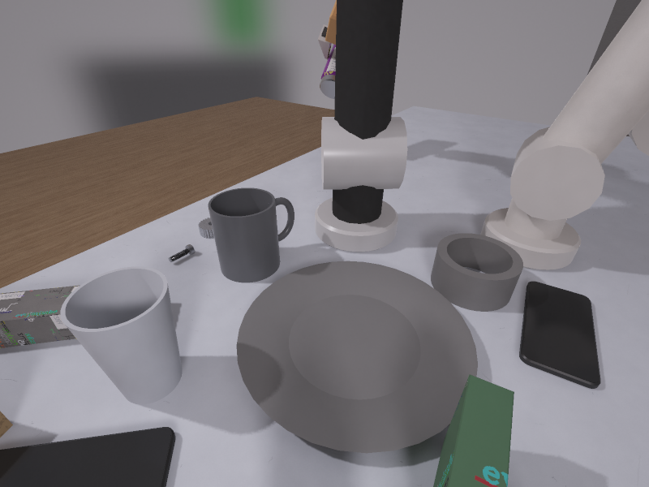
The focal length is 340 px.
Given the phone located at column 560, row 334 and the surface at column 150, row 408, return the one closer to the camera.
the surface at column 150, row 408
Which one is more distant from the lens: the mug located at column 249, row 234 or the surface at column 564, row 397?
the mug located at column 249, row 234
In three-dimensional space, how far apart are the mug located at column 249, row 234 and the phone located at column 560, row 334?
about 14.2 inches
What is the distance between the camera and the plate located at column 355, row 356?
about 13.6 inches
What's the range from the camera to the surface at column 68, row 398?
about 12.2 inches
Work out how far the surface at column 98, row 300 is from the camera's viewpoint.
about 11.4 inches
